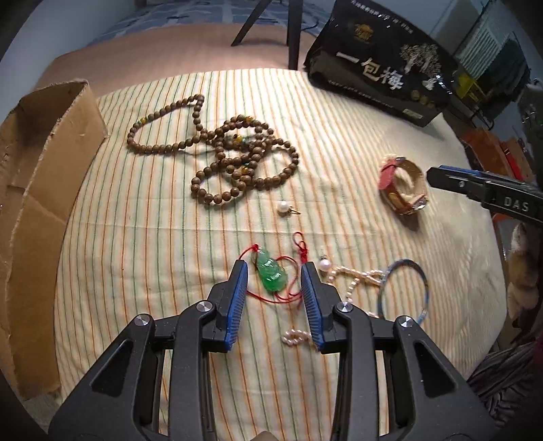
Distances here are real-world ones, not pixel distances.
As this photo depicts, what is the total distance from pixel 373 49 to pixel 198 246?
0.30 meters

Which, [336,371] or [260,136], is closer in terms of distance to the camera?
[336,371]

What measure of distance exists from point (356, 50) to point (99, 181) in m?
0.31

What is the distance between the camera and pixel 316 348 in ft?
0.39

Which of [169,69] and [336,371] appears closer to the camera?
[336,371]

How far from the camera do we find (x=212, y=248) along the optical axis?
13.2 centimetres

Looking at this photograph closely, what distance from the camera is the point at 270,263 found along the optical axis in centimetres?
13.5

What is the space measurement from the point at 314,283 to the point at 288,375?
0.07m

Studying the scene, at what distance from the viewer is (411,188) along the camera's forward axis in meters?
0.20

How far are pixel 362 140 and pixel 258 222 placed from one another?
0.15 metres

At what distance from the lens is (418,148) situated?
0.24m

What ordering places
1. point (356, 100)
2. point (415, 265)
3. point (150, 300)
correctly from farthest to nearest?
point (356, 100) > point (415, 265) > point (150, 300)

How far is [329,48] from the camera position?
18.4 cm

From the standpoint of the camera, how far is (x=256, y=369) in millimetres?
107

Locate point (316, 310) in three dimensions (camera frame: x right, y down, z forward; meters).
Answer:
(0.018, 0.040, 0.080)

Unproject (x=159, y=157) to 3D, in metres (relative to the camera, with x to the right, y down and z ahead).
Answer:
(-0.092, -0.046, 0.148)

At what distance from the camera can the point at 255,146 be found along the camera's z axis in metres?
0.16

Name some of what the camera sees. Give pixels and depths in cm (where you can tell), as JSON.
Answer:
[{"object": "open cardboard box", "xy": [37, 176]}, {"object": "pearl strand", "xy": [353, 281]}, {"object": "green jade pendant", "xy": [271, 273], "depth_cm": 13.1}, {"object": "dark bangle", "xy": [403, 291]}, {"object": "brown bead necklace", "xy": [221, 159]}]
